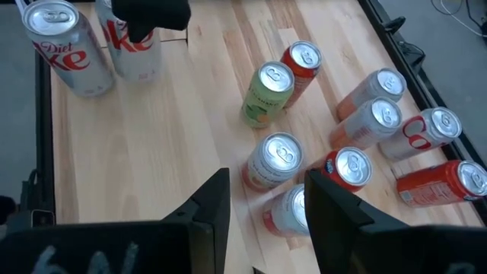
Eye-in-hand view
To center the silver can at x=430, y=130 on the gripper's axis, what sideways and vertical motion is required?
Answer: 0.284 m to the right and 0.070 m down
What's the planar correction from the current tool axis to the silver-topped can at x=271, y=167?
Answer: 0.020 m to the right and 0.088 m down
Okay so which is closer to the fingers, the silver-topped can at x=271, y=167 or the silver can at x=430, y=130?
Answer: the silver-topped can
